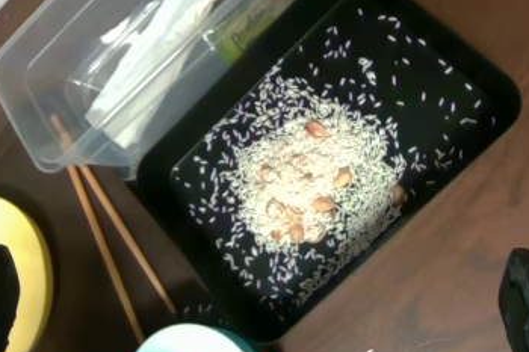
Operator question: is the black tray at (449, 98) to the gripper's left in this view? no
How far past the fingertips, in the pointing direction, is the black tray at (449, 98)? 28.1 cm
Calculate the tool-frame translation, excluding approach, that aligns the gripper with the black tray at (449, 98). right: 15.2 cm; down: 7.9 cm
